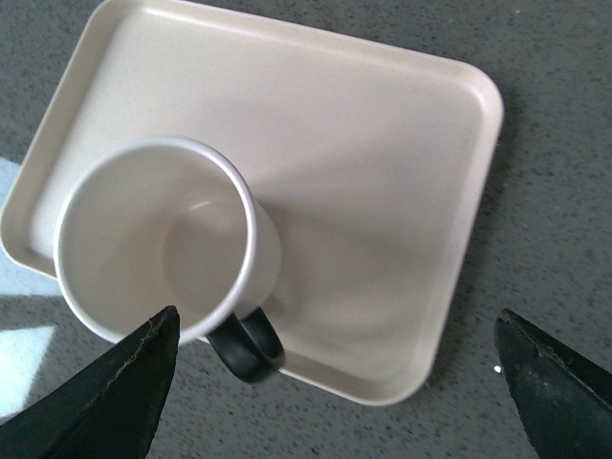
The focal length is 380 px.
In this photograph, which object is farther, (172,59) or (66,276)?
(172,59)

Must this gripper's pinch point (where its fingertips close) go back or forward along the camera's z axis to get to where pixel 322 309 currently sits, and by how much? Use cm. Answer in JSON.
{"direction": "forward", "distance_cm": 13.6}

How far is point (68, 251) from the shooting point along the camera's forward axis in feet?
0.57

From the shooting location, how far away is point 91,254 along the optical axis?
18.4 centimetres

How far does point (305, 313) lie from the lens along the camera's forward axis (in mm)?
237

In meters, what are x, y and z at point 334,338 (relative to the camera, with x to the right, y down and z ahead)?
(0.017, 0.064, 0.232)

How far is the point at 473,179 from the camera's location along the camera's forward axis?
235 mm

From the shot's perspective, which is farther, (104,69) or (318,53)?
(104,69)

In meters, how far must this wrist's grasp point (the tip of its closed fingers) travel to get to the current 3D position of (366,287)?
0.14

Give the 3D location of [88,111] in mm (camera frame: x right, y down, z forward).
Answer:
(-165, -93, 285)

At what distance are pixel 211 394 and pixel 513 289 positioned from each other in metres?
0.20

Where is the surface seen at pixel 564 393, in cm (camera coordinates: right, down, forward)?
(5.2, 3.2, 7.6)

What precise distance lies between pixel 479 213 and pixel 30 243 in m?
0.31

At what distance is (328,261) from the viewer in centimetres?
24.2

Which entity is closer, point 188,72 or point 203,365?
point 203,365

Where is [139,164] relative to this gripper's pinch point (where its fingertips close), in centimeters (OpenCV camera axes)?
(-8.9, -5.6, 8.4)

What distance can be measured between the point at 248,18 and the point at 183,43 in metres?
0.05

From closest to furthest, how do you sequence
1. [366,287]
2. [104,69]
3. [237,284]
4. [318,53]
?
1. [237,284]
2. [366,287]
3. [318,53]
4. [104,69]

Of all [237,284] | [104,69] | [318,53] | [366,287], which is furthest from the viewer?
[104,69]

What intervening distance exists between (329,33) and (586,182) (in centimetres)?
19.1

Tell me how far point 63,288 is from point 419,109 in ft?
0.75

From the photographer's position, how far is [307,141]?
0.26 meters

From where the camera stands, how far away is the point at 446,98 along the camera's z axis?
25.2 centimetres

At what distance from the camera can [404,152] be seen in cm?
24.9

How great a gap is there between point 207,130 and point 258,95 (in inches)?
1.73

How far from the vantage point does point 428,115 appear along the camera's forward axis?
0.825 ft

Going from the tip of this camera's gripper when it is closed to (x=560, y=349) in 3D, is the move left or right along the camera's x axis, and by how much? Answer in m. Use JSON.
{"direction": "right", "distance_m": 0.047}
